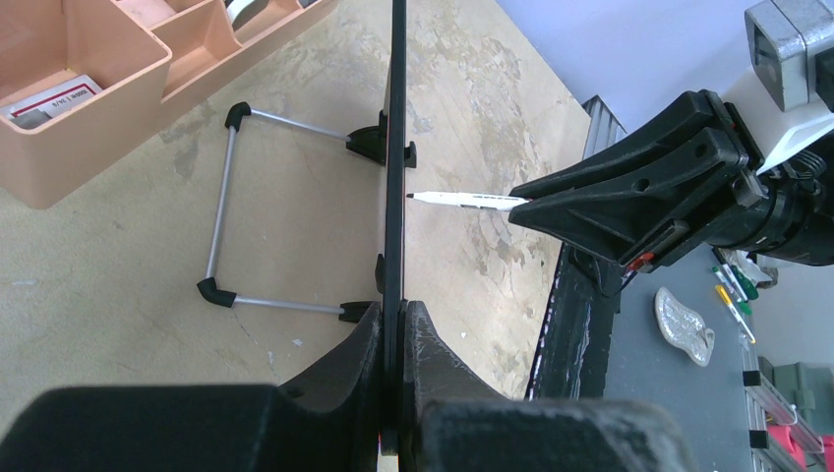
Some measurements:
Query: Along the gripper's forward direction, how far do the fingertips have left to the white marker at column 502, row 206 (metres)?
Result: 0.12 metres
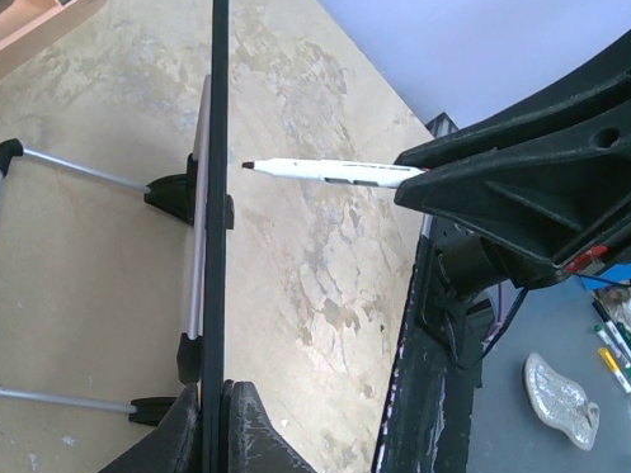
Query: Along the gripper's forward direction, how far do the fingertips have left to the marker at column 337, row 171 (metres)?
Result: 0.12 metres
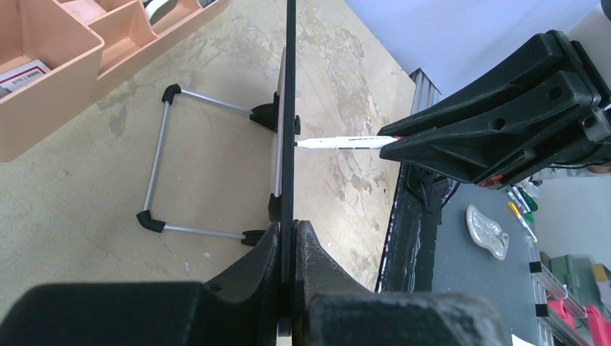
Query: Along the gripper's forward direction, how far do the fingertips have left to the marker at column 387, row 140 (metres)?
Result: 0.10 metres
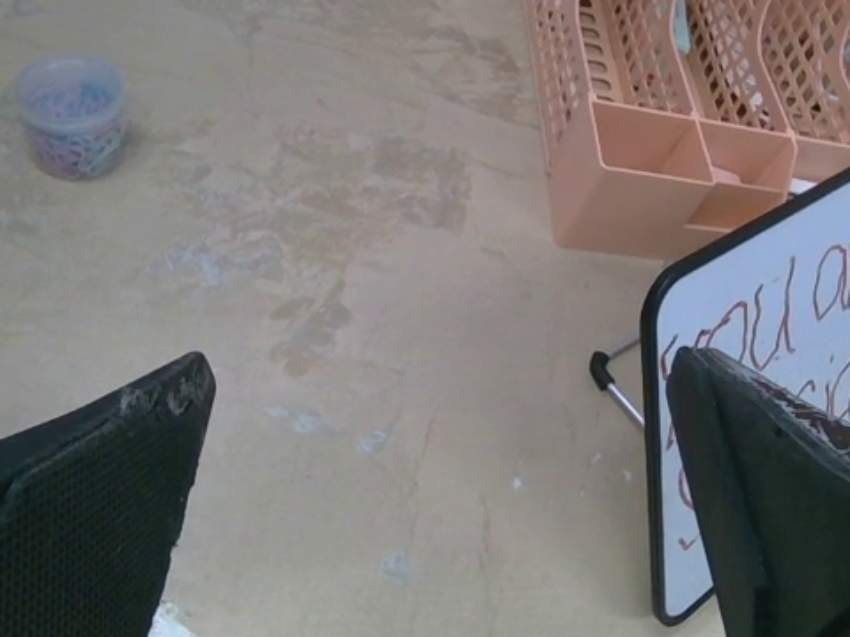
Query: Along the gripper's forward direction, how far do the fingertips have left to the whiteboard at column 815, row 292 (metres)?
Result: 0.16 metres
